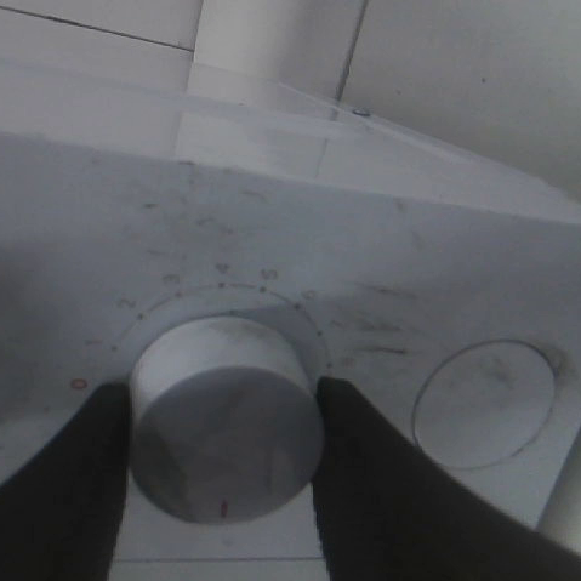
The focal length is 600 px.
Find the true width of the numbered dial.

about 3.3 centimeters

Given the numbered dial and the round button, return the one farther from the camera.

the round button

